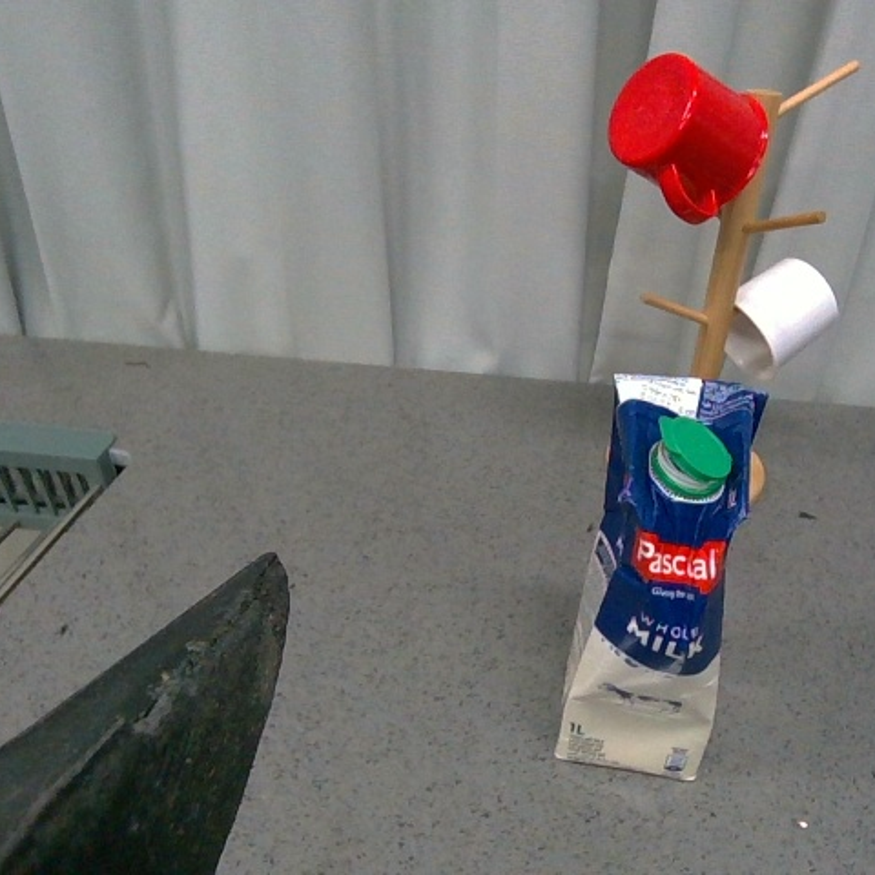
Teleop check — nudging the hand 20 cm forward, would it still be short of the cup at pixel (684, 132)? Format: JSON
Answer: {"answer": true}
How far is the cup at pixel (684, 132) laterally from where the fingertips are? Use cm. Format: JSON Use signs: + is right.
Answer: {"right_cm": 8.1}
